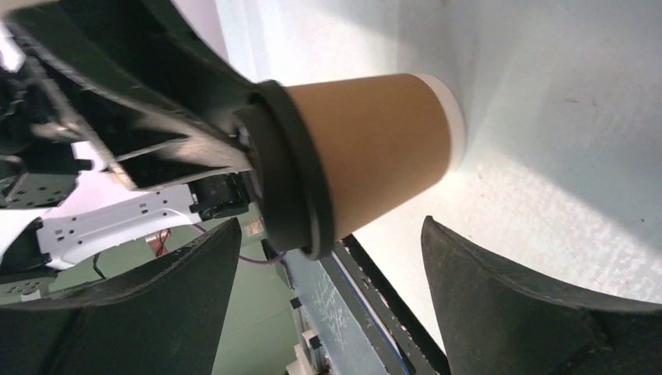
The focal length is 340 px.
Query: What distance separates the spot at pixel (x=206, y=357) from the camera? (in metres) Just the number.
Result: 0.108
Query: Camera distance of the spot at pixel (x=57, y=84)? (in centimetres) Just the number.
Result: 16.4
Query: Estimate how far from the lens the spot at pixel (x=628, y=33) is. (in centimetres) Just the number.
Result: 10.0
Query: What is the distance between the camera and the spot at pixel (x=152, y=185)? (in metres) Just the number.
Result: 0.195
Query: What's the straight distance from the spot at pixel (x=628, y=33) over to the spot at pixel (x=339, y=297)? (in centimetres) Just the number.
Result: 46.4
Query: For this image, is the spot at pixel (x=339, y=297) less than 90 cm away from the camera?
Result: Yes
